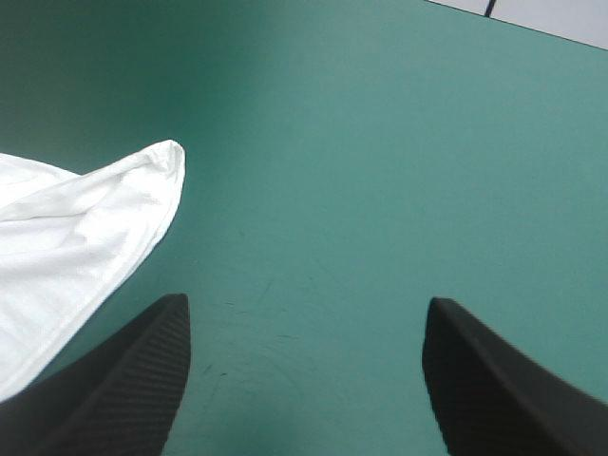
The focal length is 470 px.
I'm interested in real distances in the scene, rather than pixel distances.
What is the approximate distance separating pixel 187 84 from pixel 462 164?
300 millimetres

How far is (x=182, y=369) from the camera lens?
0.378 ft

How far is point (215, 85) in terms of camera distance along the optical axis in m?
0.500

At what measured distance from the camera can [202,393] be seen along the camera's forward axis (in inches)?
14.66

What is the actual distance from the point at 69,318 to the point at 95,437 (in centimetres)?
35.7

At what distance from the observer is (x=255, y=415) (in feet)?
1.214

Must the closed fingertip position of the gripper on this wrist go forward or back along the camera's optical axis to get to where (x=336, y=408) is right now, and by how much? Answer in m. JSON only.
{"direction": "forward", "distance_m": 0.257}

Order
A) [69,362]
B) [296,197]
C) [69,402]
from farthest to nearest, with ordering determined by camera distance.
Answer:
[296,197] > [69,362] > [69,402]

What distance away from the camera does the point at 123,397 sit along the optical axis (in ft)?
0.269

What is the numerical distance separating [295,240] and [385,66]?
0.783ft

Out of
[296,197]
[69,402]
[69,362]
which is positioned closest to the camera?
[69,402]

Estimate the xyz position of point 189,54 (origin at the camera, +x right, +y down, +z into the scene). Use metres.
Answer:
(-0.123, -0.165, 0.514)

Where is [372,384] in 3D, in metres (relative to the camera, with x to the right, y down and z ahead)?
(0.058, 0.147, 0.389)

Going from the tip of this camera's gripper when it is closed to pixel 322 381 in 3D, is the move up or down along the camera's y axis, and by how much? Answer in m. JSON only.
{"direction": "down", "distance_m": 0.112}

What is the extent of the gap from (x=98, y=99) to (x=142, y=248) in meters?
0.172

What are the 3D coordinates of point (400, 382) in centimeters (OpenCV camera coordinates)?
(8.1, 14.7, 39.2)

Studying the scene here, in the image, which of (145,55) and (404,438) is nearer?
(404,438)

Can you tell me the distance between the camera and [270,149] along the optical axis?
47.5 centimetres

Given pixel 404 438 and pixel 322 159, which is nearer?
pixel 404 438

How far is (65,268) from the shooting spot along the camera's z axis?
40.1cm

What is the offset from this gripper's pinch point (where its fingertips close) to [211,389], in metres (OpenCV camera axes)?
(-0.074, 0.113, 0.252)

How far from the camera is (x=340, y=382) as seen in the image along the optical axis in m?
0.387

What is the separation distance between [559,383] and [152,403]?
0.252ft

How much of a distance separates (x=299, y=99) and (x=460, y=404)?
43.6cm

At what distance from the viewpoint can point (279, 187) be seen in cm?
45.7

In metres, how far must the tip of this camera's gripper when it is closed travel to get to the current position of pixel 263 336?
0.286
